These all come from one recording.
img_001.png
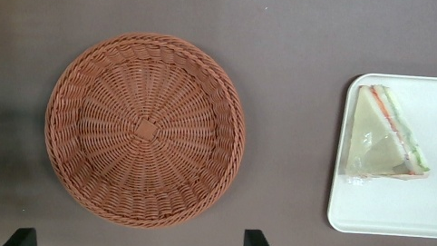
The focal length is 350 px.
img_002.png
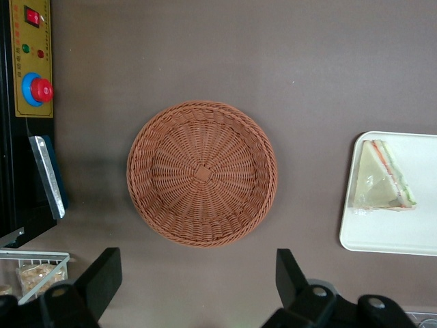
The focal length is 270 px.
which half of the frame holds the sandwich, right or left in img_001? right
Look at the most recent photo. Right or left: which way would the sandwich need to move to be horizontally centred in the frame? left
